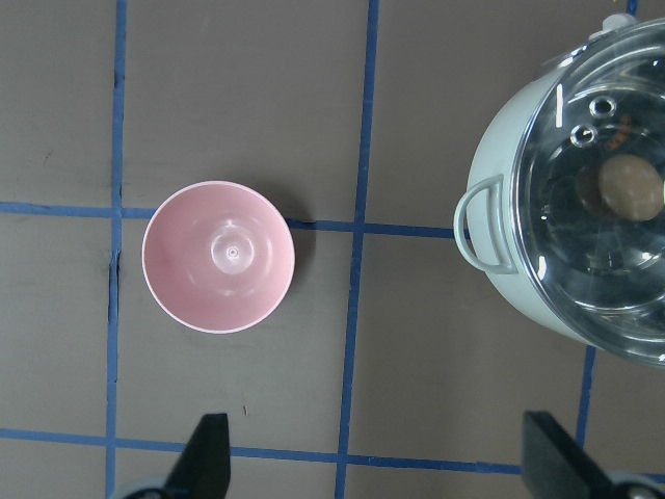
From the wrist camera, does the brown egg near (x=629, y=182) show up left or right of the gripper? right
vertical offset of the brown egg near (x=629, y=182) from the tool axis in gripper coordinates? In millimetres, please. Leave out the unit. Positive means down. -89
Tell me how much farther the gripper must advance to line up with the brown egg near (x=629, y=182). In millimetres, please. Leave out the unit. 261
